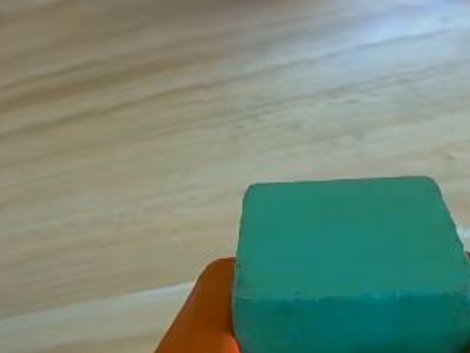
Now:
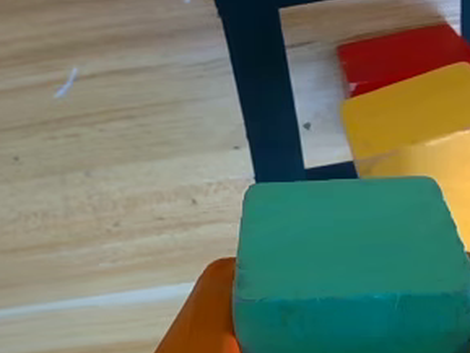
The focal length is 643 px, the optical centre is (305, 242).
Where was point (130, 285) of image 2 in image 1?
hidden
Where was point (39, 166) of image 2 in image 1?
[314, 132]
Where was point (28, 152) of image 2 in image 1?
[307, 119]
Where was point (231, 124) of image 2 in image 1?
out of view
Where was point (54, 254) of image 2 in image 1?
hidden
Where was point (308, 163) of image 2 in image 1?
out of view
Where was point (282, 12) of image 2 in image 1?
out of view
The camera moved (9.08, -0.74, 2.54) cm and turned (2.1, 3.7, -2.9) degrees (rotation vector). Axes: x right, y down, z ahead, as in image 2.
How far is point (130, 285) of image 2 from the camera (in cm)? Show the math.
Match in image 1: hidden, so can't triangulate
Depth ≈ 28.0 cm
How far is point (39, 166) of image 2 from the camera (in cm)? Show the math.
Match in image 1: (314, 132)
Lens distortion: small
With the camera's turn undone = (314, 132) rotated by (-2.1, -3.7, 2.9) degrees = (277, 156)
Shift in x = 277 − 39 = 238 px
Pixels from centre = 277 − 305 = -28 px
Depth = (focal length × move right − pixels from centre × move ahead) ÷ shift = (643 × 9.08 − (-28) × 2.54) ÷ 238 = (5838.44 − (-71.12)) ÷ 238 = 5909.56 ÷ 238 = 24.8 cm
